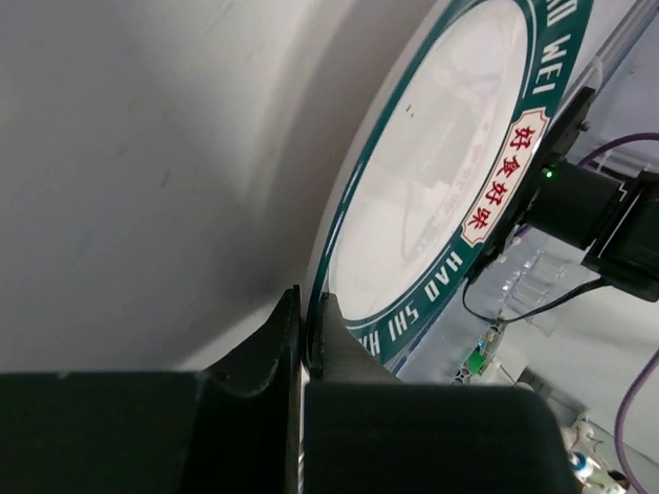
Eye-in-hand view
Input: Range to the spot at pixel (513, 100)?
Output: Approx. 21.3cm.
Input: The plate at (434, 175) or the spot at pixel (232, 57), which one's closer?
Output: The spot at pixel (232, 57).
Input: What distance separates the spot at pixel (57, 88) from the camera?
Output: Approx. 6.7cm.
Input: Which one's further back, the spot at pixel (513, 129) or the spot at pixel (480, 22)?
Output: The spot at pixel (513, 129).
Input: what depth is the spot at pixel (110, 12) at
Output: Approx. 6.7cm.
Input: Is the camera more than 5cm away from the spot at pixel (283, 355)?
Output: Yes.
